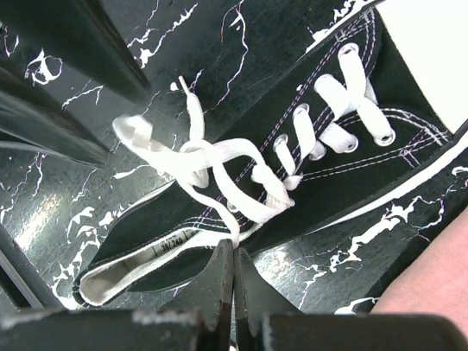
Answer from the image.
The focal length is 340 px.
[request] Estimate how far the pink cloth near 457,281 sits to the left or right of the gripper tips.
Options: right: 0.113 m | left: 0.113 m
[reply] right: 0.113 m
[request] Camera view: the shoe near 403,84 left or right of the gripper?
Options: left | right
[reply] right
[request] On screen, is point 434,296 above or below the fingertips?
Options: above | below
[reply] below
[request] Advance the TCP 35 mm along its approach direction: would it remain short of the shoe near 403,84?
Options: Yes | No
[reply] Yes
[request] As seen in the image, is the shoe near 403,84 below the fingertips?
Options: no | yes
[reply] no
